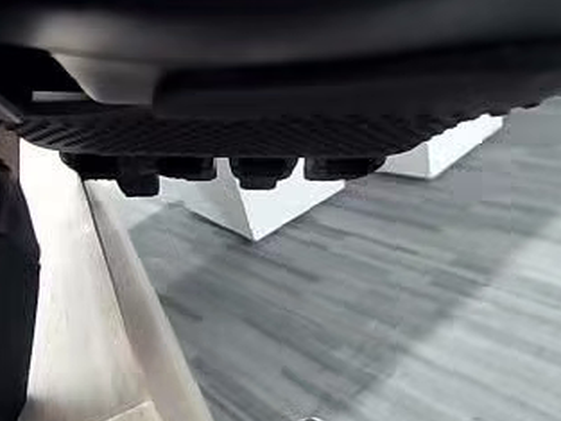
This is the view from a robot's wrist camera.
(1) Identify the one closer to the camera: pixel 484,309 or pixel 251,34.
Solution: Pixel 251,34
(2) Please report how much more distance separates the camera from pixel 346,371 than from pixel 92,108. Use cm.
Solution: 103.9 cm
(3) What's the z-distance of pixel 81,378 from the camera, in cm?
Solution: 6.9 cm
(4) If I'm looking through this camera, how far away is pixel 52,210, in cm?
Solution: 13.1 cm
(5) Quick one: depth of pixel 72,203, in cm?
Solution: 13.6 cm
